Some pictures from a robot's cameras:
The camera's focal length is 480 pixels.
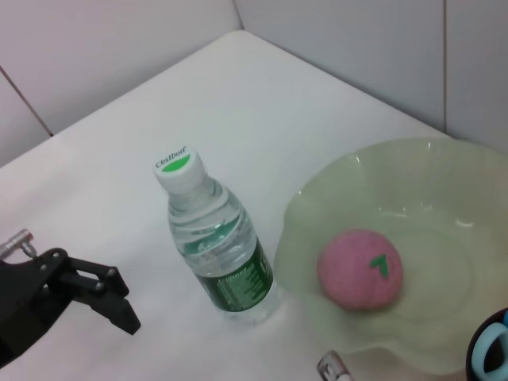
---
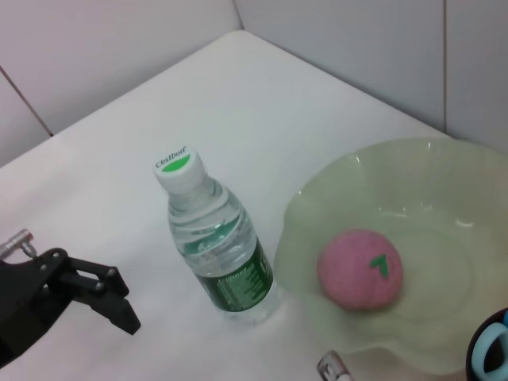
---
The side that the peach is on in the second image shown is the right.
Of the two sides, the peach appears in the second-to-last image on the right.
